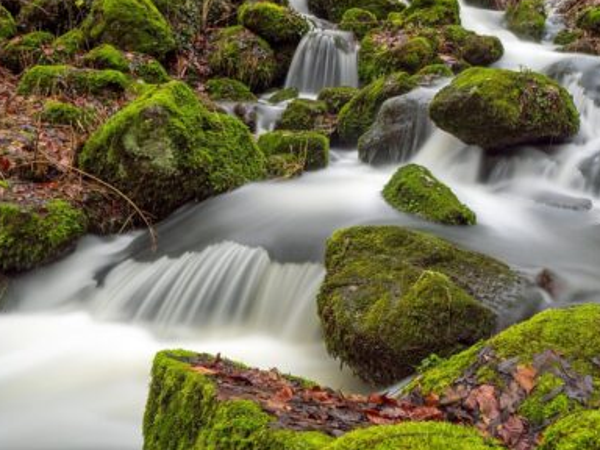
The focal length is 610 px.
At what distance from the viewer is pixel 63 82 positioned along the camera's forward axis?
34.0 feet

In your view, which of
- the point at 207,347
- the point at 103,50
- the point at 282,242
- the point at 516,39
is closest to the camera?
the point at 207,347

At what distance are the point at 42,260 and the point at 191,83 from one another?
263 inches

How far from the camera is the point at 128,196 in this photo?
783cm

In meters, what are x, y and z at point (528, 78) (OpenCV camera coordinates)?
(3.41, -2.18, 8.99)

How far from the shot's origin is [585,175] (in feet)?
30.3

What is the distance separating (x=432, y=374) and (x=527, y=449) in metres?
1.03

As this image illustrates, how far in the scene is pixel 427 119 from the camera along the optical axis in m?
10.4

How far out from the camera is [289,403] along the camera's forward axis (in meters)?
2.97

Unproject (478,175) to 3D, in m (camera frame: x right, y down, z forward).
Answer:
(2.84, -0.78, 9.60)

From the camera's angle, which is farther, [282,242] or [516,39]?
[516,39]

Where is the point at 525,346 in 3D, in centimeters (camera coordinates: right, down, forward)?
(121, 65, 324)

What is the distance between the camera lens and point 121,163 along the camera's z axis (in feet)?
25.0

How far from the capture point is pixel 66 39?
12.4 meters

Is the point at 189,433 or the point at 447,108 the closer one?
the point at 189,433

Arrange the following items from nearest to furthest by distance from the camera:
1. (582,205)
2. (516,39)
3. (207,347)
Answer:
(207,347), (582,205), (516,39)

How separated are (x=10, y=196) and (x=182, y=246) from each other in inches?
78.8

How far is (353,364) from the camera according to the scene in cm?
484

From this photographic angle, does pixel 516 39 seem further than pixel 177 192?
Yes

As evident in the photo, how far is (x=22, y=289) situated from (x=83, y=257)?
30.5 inches

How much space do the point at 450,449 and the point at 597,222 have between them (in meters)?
7.05

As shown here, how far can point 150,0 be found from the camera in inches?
532

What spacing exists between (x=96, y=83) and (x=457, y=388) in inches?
354
